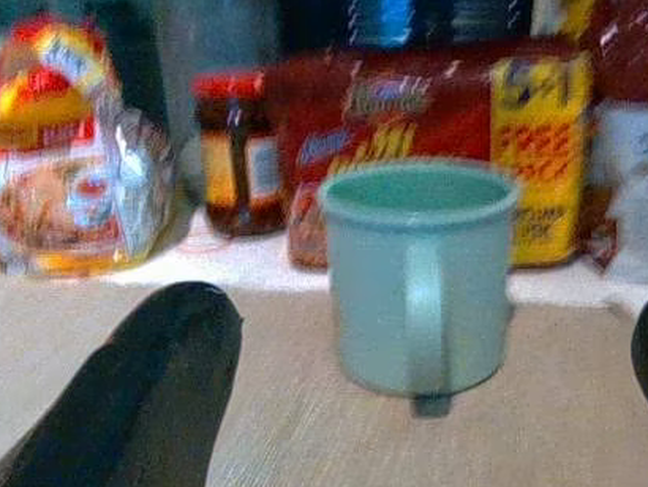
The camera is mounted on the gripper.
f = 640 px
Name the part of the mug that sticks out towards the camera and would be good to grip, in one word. Handle
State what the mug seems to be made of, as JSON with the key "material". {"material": "plastic"}
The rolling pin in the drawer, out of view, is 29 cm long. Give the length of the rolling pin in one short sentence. The rolling pin is 29 cm long.
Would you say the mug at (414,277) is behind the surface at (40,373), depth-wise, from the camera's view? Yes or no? no
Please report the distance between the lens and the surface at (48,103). about 15.4 inches
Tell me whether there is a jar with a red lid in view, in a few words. Yes, there is.
